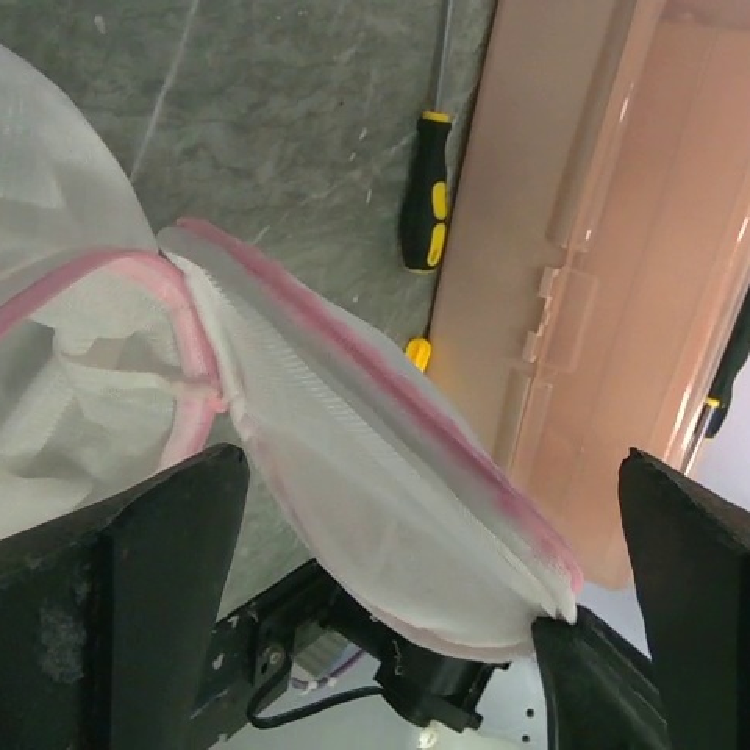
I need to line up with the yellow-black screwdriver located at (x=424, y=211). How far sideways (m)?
0.018 metres left
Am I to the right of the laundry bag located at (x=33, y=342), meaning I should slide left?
Yes
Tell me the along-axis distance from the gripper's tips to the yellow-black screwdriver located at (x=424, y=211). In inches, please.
11.0 inches
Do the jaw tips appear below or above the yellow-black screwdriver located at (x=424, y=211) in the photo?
Below
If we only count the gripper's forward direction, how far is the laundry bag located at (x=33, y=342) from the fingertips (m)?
0.085 metres
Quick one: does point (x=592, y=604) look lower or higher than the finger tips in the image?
Lower
